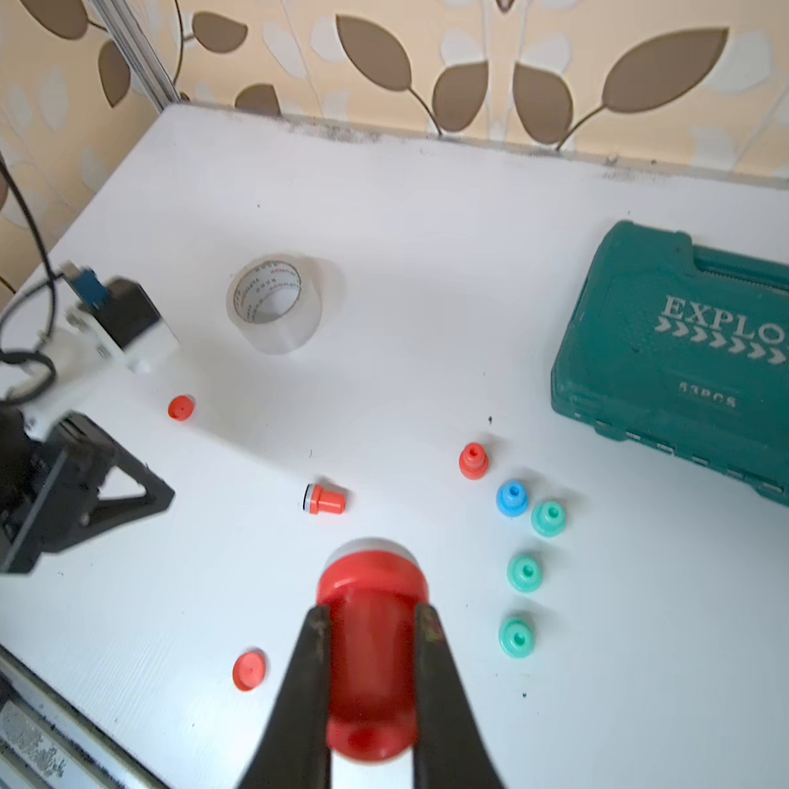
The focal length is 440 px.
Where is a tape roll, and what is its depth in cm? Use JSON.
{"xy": [279, 291], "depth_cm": 53.6}
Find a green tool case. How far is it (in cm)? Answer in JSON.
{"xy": [753, 365], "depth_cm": 35.7}
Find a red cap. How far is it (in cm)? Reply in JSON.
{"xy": [473, 461], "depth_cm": 40.5}
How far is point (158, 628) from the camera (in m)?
0.41
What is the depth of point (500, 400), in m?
0.44
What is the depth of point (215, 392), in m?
0.51
